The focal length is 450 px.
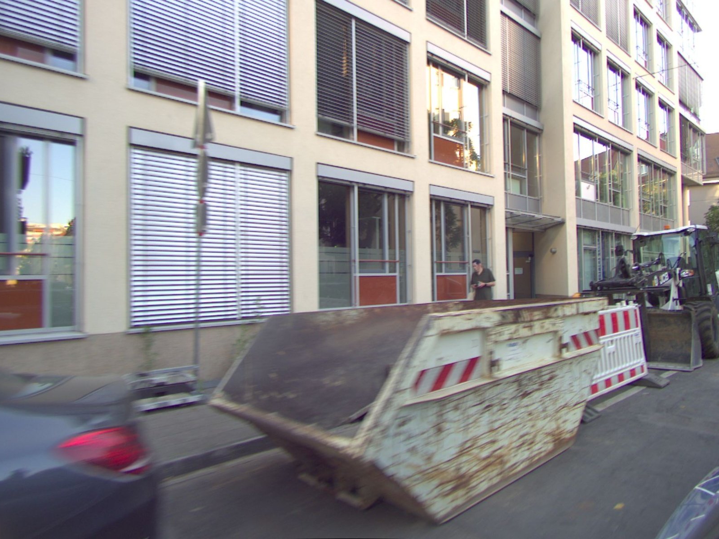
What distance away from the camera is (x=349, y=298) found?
8.70m

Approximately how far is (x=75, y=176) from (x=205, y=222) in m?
1.73

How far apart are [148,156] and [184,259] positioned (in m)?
1.48

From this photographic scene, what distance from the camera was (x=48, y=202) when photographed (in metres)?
5.47

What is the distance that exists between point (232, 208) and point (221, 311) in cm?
156

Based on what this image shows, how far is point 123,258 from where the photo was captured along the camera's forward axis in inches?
231

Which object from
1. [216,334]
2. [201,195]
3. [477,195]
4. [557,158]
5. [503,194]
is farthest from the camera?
[557,158]

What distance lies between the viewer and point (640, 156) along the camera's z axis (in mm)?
18958

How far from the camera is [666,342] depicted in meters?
7.99

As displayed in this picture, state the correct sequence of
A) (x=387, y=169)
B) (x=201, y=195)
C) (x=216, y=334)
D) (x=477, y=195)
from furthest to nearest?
(x=477, y=195)
(x=387, y=169)
(x=216, y=334)
(x=201, y=195)

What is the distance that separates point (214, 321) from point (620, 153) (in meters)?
17.7

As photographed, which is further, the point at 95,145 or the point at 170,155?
the point at 170,155

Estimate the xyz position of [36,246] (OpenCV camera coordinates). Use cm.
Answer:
(-399, -28, 541)

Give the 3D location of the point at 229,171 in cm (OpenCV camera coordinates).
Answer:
(-203, -148, 694)

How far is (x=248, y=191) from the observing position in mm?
7136

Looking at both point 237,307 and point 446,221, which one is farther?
point 446,221

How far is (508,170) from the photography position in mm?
14355

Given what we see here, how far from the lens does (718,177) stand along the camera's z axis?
42.7 metres

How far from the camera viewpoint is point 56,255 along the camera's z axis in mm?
5548

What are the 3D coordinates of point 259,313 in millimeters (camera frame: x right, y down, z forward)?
(-1648, 697, 7353)

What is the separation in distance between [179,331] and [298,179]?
3.12m

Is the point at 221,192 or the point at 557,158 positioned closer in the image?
the point at 221,192

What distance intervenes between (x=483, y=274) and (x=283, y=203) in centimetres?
485
